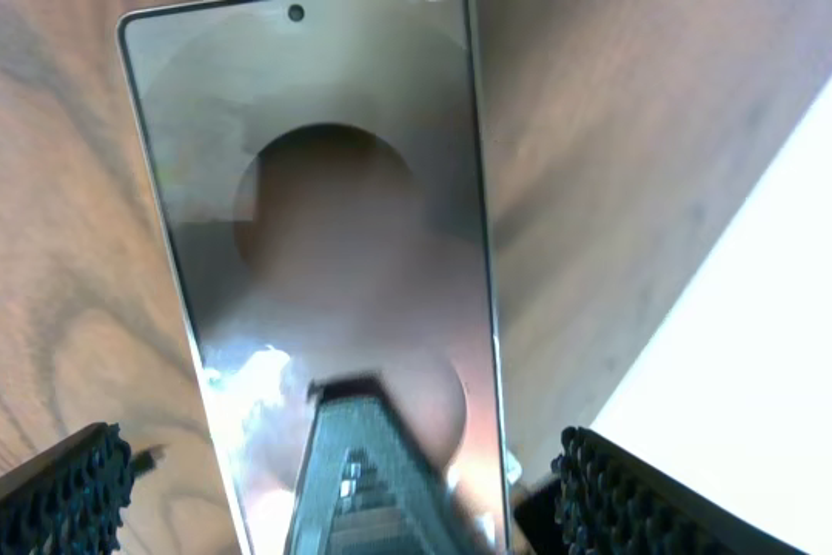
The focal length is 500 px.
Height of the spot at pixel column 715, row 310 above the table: 0.036 m.
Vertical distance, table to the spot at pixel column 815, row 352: 0.125 m.
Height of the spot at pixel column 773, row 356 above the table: 0.104 m.
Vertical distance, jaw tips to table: 0.136 m.
